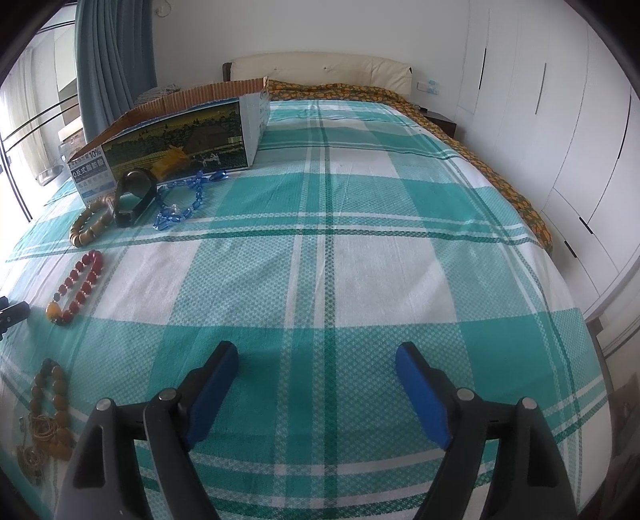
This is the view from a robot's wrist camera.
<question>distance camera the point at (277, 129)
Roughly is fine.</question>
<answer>Measured from the camera, the point at (277, 129) is 35 centimetres away.</answer>
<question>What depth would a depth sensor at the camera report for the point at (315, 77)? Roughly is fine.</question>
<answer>The point at (315, 77) lies at roughly 160 centimetres from the camera.</answer>
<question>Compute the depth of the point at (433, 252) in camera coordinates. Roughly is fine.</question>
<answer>In camera coordinates, the point at (433, 252) has a depth of 16 centimetres.</answer>
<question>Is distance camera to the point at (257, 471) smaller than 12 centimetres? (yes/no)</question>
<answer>Yes</answer>
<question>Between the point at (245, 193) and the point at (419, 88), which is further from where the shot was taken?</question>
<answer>Of the pair the point at (419, 88) and the point at (245, 193), the one farther out is the point at (419, 88).</answer>
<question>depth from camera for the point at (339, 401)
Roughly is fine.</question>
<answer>The point at (339, 401) has a depth from the camera of 10 centimetres.</answer>
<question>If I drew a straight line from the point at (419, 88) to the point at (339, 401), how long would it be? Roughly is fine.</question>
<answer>The segment joining the point at (419, 88) and the point at (339, 401) has a length of 277 centimetres.</answer>
